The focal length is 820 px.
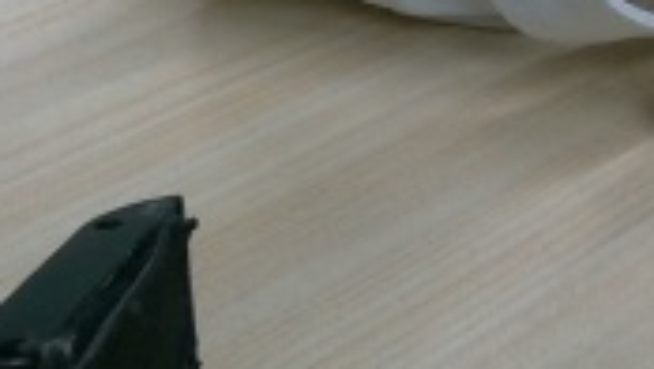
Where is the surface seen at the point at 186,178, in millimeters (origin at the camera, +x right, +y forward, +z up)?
(-30, 184, 1)

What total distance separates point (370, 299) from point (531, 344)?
0.108 feet

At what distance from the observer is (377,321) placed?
0.522 ft

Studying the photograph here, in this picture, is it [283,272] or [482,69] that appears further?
[482,69]

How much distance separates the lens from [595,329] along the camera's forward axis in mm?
155

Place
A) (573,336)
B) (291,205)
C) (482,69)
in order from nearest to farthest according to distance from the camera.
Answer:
1. (573,336)
2. (291,205)
3. (482,69)

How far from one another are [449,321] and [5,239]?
9.3 centimetres

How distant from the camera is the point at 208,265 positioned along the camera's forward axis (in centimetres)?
16.9

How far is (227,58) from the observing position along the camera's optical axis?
207 millimetres

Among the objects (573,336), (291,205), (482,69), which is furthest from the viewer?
(482,69)

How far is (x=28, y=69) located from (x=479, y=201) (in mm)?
114

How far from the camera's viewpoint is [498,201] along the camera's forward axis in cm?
17.6

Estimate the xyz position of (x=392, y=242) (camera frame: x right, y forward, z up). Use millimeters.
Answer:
(14, 170, -12)

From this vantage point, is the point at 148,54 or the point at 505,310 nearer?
the point at 505,310

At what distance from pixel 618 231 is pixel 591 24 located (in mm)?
45

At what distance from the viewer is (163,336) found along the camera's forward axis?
8.9 centimetres

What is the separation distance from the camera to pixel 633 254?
165 millimetres

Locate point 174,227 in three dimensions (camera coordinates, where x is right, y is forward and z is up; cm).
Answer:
(-1.7, 9.3, -0.5)

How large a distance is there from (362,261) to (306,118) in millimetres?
42

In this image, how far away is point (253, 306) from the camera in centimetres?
16.2

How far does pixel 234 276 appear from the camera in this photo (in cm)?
16.7

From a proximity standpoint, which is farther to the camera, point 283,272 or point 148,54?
point 148,54

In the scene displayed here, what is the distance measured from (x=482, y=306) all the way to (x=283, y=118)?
0.066 m
